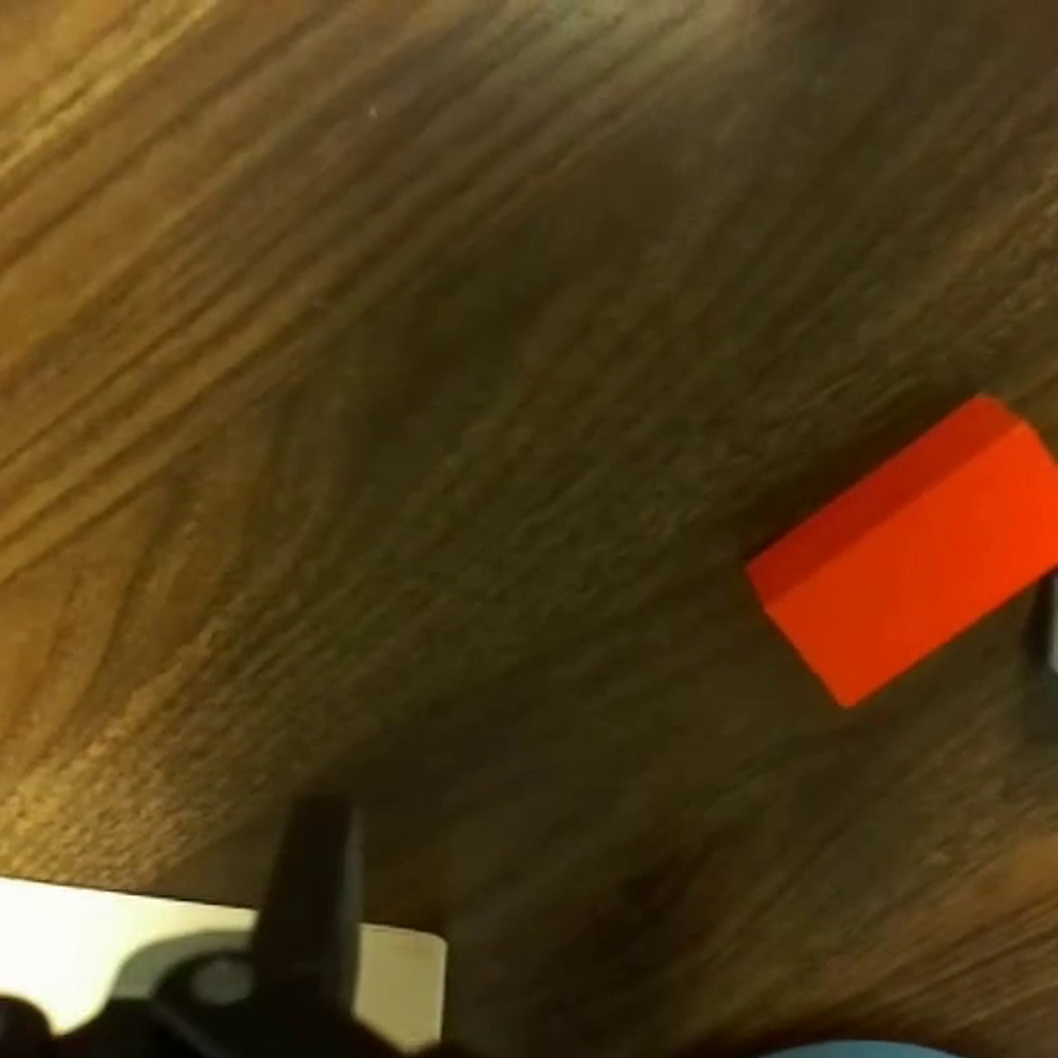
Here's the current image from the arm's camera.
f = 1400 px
Query: Width across the red block, please. I need it in millimeters. Tell me briefly.
Result: About 37 mm across.
Query: Looking at this picture, how long is the red block? I need it in millimeters. Tell me briefly.
Result: My estimate is 59 mm.
Query: distance camera the red block
I need it in millimeters. Tell me briefly.
Result: It's 271 mm away.
